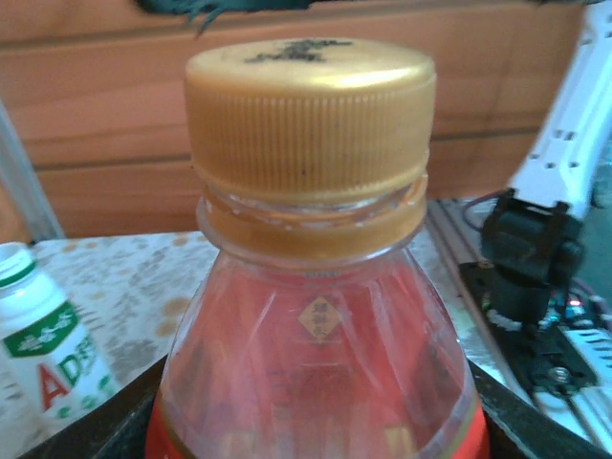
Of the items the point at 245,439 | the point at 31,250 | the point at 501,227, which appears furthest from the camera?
the point at 31,250

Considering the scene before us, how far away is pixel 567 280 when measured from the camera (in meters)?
0.347

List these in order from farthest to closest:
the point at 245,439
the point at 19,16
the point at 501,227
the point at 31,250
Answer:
the point at 31,250
the point at 19,16
the point at 501,227
the point at 245,439

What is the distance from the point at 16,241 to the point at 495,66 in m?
0.901

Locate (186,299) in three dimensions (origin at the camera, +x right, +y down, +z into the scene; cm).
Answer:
(-16.5, 9.8, 51.5)

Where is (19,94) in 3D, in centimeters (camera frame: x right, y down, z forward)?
(-48.3, -22.6, 62.1)

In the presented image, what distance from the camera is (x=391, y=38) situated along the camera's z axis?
57.0 centimetres

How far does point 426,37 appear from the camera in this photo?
56.9 centimetres

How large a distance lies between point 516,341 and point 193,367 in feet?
1.379

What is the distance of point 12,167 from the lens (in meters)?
0.667

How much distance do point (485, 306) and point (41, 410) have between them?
45.5 cm

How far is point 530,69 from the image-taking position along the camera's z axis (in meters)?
0.592

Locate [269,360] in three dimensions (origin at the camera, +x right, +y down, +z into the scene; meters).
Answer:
(-0.006, 0.021, 0.061)

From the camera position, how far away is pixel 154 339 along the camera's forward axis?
17.88 inches

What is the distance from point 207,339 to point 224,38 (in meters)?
0.605

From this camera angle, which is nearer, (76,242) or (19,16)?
(19,16)

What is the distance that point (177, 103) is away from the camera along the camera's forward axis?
622mm

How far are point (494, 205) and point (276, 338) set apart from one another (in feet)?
1.229

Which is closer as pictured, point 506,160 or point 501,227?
point 501,227

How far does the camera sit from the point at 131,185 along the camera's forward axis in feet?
2.291

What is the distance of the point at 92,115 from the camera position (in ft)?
2.084

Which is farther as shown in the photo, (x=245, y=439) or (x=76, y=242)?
(x=76, y=242)

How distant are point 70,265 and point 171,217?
189 mm
